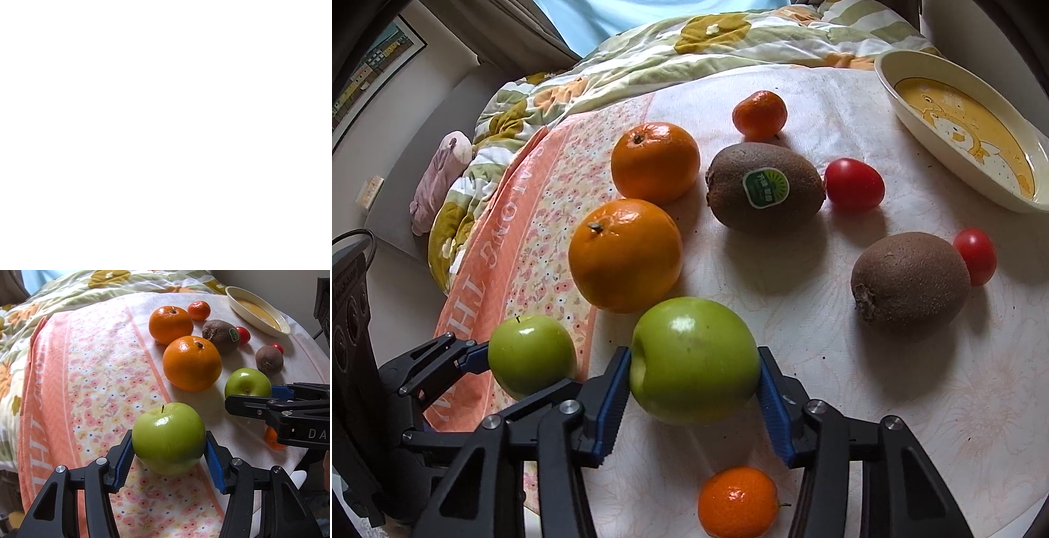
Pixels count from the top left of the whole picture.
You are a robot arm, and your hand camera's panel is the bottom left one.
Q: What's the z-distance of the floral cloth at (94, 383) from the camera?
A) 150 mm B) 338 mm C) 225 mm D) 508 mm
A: A
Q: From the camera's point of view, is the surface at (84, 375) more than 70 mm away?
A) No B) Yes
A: B
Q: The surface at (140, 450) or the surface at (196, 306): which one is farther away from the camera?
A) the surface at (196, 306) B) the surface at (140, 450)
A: A
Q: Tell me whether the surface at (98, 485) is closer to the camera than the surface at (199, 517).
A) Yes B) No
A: A
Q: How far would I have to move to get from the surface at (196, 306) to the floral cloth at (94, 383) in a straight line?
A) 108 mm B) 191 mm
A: B
